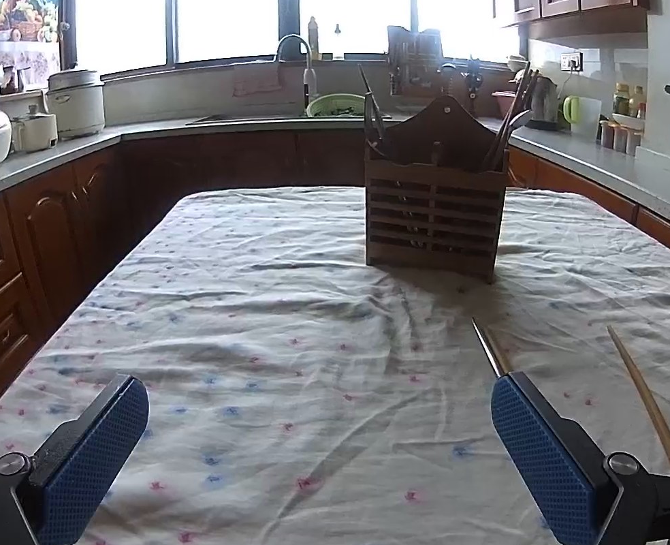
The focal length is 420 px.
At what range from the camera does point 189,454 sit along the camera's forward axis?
0.726 ft

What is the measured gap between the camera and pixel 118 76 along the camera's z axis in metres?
1.953

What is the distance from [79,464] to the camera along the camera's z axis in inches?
2.69

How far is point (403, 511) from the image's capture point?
19.1 cm

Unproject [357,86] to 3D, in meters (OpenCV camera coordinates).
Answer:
(0.114, -0.897, 1.902)

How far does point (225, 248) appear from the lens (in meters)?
0.502

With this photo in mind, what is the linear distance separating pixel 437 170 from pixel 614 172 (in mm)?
639

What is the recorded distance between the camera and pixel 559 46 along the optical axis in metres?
1.659

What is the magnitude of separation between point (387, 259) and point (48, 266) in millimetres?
1088

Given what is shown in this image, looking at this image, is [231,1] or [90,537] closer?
[90,537]

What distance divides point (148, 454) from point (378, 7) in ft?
7.580

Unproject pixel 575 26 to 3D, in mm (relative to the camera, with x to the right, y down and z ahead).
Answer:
(1010, -992, 1307)

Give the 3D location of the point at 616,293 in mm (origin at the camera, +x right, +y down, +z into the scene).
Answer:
(311, 26, 389)

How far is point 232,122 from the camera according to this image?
1.489 metres

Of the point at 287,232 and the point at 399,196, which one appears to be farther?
the point at 287,232

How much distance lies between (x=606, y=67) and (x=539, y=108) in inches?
14.54

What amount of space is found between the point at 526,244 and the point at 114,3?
2.514 m

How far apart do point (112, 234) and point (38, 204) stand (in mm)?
472

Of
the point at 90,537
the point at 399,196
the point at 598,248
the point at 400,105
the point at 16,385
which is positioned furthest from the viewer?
the point at 400,105

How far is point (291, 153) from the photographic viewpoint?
59.92 inches

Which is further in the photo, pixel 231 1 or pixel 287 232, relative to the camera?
pixel 231 1

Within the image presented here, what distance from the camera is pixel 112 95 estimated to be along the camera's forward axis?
1920mm

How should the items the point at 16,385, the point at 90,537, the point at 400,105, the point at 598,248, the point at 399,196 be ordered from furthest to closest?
1. the point at 400,105
2. the point at 598,248
3. the point at 399,196
4. the point at 16,385
5. the point at 90,537
